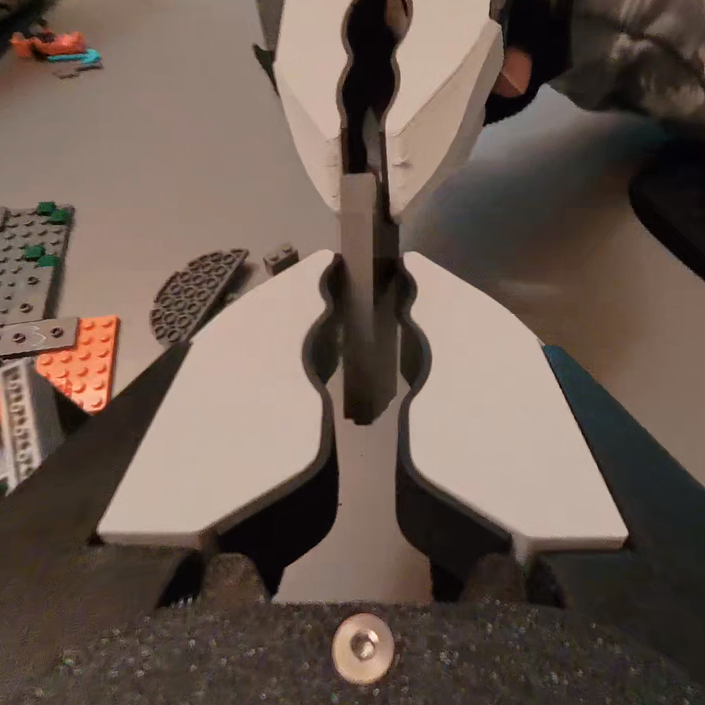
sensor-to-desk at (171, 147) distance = 12.2 inches.
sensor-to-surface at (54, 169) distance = 11.9 inches.
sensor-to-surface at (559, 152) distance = 11.9 inches.
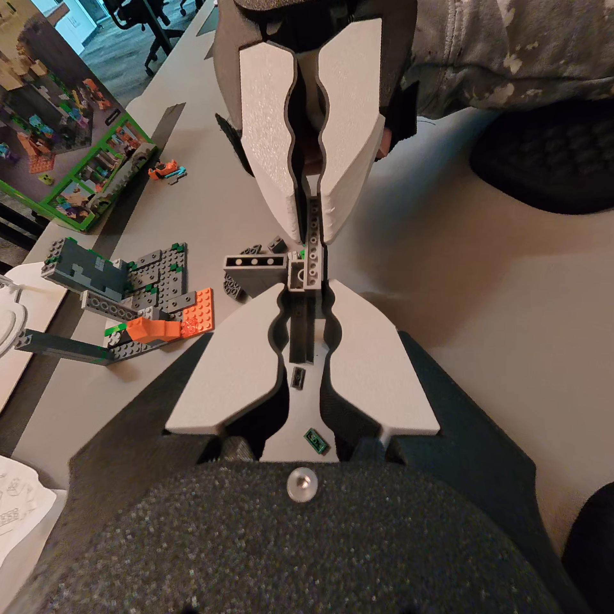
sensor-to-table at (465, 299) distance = 7.7 inches.
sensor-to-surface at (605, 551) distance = 4.6 inches.
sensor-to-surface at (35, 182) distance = 13.1 inches.
